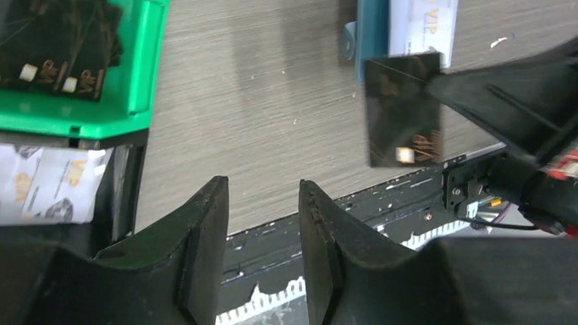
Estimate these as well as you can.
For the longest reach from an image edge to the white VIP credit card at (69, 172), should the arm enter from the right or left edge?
right
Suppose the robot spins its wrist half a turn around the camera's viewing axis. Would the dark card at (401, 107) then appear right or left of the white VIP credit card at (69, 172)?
left
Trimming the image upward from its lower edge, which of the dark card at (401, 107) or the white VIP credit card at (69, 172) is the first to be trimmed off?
the white VIP credit card
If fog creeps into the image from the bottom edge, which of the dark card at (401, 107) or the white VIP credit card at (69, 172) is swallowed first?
the white VIP credit card
